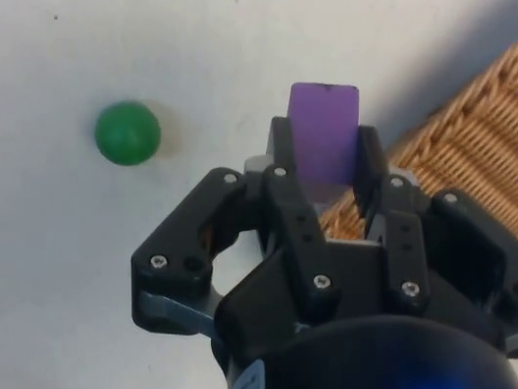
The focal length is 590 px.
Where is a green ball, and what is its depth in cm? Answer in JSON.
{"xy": [129, 128], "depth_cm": 39.2}
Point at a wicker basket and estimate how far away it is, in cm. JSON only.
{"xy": [482, 146], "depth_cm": 43.2}
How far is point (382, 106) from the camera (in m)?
0.421
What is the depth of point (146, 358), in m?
0.594
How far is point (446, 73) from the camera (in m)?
0.406
